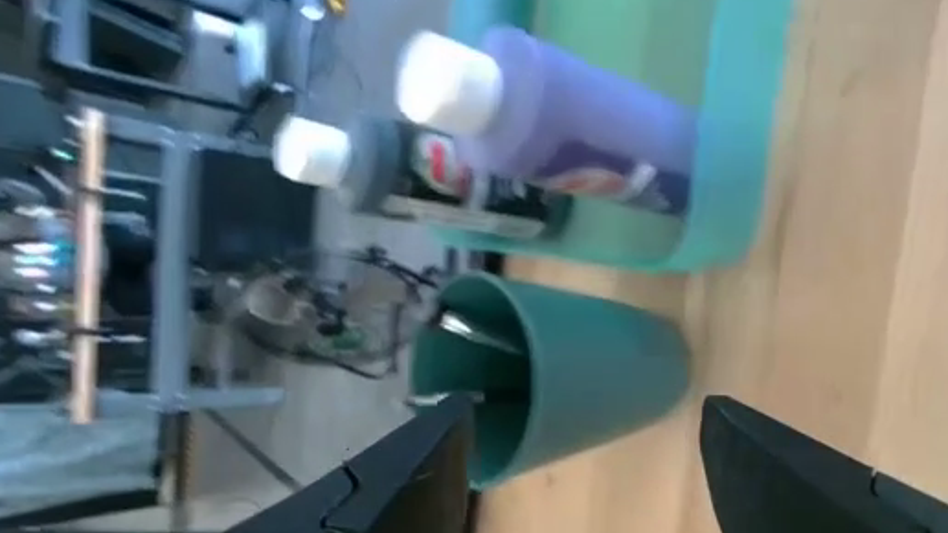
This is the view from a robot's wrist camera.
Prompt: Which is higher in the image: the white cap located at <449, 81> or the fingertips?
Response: The white cap located at <449, 81> is higher in the image.

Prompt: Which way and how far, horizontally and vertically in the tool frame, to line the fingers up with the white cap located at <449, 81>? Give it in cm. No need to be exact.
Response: To center the white cap located at <449, 81> on the tool axis, the gripper moves 4 cm to the left and 6 cm up.

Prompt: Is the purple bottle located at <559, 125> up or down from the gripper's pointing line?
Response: For pointing at the purple bottle located at <559, 125>, the required vertical shift in the gripper frame is up.

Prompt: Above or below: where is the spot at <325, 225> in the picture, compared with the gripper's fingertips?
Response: The spot at <325, 225> appears above the gripper's fingertips in the picture.

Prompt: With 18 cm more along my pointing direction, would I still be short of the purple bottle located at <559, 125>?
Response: no

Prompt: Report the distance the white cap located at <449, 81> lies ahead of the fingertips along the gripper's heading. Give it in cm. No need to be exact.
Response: 10 cm from the fingertips.

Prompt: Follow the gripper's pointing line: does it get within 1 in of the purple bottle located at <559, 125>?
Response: no

